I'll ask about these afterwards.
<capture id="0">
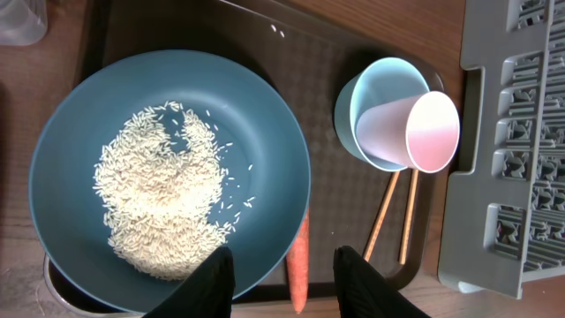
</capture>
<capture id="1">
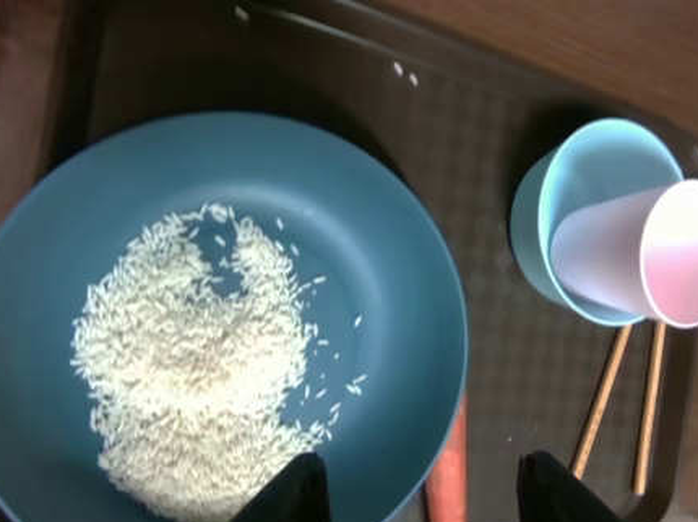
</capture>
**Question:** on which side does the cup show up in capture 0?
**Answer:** right

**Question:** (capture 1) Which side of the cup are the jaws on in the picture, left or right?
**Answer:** left

